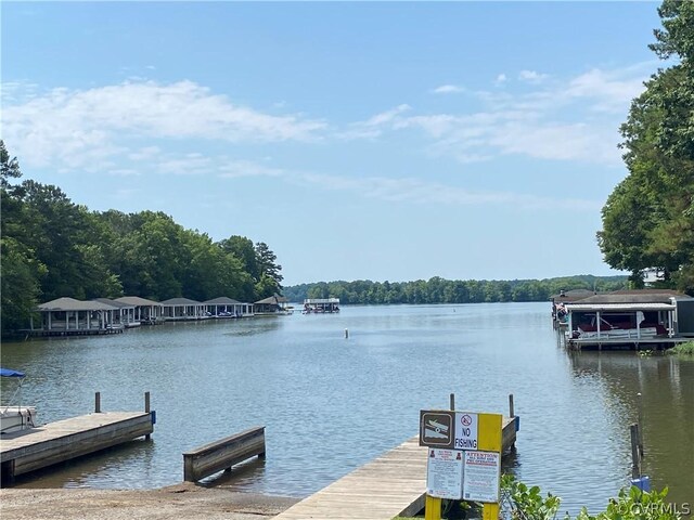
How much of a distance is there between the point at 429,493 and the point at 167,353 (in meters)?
58.1

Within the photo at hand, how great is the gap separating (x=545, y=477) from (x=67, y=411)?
67.2ft

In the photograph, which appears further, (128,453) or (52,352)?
(52,352)

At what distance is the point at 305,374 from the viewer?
49000 millimetres

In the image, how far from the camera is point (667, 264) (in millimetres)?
65750

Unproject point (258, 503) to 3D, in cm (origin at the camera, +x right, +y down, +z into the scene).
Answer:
(-183, 505, 1702)

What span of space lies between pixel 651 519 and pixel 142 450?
1900cm

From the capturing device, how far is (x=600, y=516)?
28.8 ft

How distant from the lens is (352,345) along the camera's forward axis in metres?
78.2

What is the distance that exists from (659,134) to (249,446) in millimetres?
25464

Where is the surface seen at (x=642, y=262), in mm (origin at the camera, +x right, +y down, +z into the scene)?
(25652, 235, 71188)

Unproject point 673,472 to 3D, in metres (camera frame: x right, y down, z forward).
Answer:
(7.90, 5.15, 19.81)

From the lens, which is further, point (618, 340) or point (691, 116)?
point (618, 340)

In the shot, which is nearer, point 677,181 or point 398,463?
point 398,463

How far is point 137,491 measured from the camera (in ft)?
60.2

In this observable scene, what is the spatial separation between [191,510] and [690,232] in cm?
4459

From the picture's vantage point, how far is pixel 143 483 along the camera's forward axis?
20.5 m

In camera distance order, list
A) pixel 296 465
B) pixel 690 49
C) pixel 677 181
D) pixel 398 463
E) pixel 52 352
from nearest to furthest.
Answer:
1. pixel 398 463
2. pixel 296 465
3. pixel 690 49
4. pixel 677 181
5. pixel 52 352

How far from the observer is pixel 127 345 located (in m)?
76.7

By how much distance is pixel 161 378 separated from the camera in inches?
1818

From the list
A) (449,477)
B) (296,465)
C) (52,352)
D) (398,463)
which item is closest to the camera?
(449,477)

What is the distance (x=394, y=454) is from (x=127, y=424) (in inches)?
391

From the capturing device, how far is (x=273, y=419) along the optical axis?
31062mm
